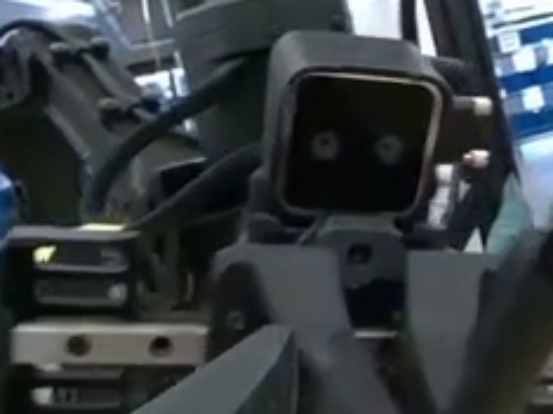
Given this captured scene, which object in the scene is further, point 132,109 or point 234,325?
point 132,109

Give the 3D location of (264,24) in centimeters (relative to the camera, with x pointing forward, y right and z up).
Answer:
(27.4, -0.3, 6.4)

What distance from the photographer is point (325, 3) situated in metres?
0.284

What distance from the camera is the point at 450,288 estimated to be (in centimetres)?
19.1

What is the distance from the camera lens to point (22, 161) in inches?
21.41

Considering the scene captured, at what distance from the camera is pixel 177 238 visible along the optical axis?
324mm

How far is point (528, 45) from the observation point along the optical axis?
5042 millimetres

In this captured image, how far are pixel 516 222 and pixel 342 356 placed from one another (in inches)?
17.93

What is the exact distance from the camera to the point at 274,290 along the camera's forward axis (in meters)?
0.183

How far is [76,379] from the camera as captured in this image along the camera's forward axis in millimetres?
212

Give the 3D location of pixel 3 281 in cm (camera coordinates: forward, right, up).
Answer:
(20.6, -6.8, -1.9)

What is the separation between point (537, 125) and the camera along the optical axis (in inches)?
198.28

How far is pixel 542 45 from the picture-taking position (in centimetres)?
502.0

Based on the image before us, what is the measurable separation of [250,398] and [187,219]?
0.230 meters

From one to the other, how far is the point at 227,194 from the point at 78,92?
7.39 inches

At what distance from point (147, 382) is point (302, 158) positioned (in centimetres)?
7.5

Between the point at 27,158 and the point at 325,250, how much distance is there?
392 mm

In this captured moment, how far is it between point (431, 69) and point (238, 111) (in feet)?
0.282

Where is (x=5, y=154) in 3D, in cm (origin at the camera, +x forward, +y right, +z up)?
(54.0, -17.8, 3.5)
